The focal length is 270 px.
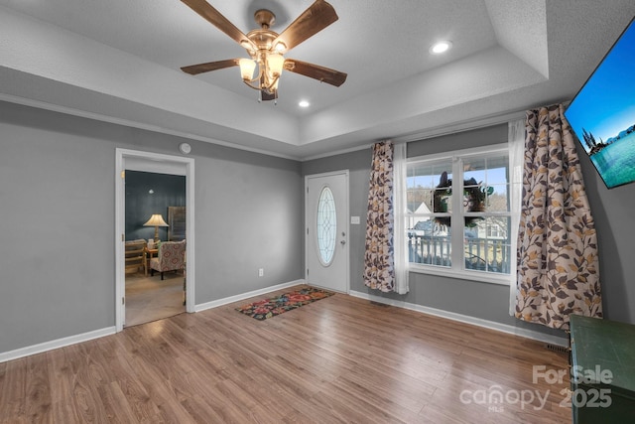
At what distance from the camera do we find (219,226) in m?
4.07

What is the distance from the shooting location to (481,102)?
2.70 metres

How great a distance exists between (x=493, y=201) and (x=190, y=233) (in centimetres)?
393

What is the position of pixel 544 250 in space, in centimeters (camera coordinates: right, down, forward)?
(227, 39, 273)

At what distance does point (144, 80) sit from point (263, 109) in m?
1.47

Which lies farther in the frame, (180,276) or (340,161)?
(180,276)

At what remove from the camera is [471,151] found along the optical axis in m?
3.31

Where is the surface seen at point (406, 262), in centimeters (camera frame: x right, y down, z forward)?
(125, 71, 382)

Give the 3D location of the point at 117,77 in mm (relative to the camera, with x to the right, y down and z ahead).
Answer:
(-1872, -1254, 2547)

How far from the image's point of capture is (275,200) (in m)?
4.85

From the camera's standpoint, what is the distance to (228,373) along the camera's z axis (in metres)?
2.31

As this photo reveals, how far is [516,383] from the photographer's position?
215 cm

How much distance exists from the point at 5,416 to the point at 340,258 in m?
3.82

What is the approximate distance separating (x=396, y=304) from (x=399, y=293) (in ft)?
0.72

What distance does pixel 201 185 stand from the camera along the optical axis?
12.8 feet

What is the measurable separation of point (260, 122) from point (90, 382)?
127 inches

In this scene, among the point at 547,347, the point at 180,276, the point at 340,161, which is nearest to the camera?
the point at 547,347

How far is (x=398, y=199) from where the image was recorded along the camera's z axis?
3.90 metres

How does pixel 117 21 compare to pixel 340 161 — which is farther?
pixel 340 161

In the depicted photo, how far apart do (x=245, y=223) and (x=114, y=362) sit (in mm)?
2350

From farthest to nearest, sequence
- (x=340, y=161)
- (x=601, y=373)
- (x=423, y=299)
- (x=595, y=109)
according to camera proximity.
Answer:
(x=340, y=161)
(x=423, y=299)
(x=595, y=109)
(x=601, y=373)

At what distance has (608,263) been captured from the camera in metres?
2.52

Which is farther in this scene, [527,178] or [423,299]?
[423,299]
